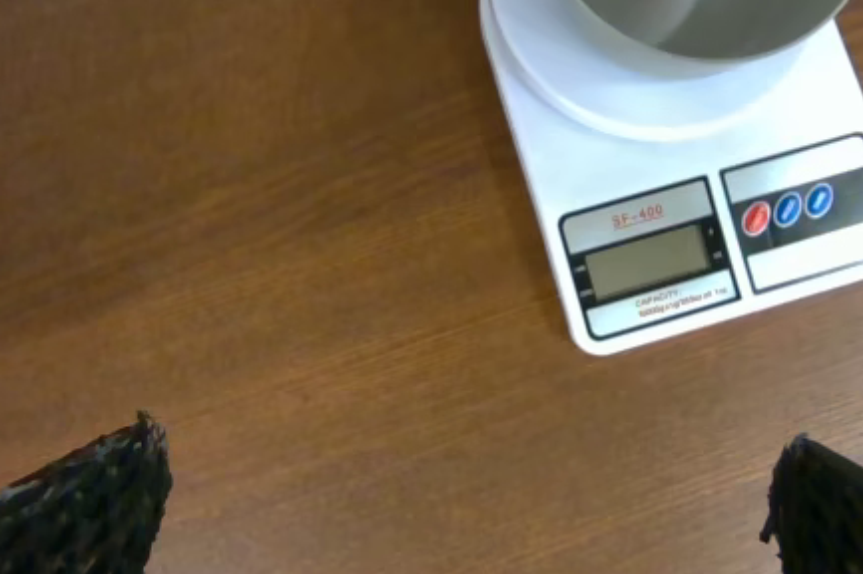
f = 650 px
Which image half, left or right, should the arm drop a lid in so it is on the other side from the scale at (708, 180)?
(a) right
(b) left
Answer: b
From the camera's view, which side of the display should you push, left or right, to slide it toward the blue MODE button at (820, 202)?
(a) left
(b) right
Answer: a
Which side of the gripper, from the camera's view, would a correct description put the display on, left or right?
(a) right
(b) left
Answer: a
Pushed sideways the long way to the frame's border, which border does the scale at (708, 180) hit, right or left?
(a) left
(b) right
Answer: a
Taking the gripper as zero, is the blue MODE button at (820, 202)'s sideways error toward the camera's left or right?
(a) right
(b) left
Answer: a
